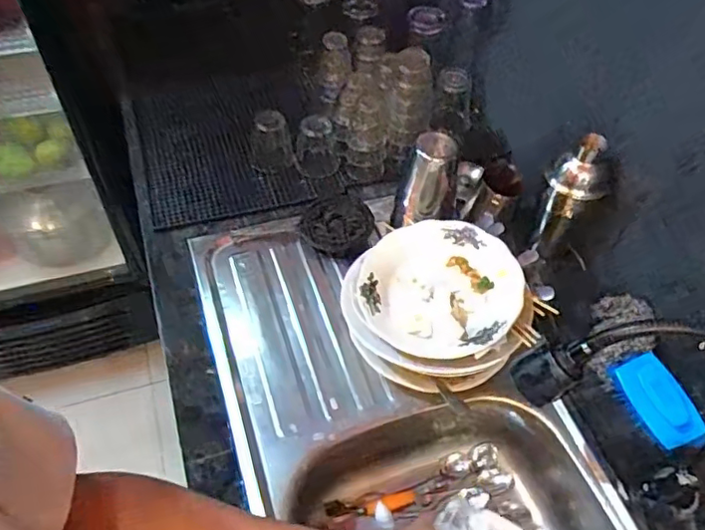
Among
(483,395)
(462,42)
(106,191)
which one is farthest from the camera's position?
(106,191)

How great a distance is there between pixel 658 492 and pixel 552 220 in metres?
0.375

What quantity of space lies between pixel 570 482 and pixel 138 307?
44.25 inches

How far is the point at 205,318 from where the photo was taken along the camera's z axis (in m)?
0.777

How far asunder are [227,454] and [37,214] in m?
0.905

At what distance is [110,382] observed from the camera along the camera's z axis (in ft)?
5.192

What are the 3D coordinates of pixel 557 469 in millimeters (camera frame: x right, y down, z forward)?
(280, 280, 804)

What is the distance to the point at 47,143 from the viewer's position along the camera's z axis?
1.234m

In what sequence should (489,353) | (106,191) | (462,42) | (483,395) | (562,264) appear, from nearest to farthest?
(489,353) < (483,395) < (562,264) < (462,42) < (106,191)

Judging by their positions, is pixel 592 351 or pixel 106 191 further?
pixel 106 191

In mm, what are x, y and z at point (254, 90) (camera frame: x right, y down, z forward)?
(-165, -294, 991)

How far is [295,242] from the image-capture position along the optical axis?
848mm

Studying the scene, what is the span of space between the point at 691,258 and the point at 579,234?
0.166 m

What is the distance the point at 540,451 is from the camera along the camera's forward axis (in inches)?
32.84

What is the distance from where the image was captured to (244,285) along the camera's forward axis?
0.805 metres

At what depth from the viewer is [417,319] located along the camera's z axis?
65.8 centimetres

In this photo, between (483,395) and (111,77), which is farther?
(111,77)

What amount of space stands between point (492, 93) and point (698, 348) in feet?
1.801

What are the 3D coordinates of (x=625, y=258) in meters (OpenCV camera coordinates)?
(0.364, -0.009, 0.783)

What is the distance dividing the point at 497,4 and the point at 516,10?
0.106 ft

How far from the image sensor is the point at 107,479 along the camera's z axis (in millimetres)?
439

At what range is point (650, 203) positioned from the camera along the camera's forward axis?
72.6cm

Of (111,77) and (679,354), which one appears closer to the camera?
(679,354)
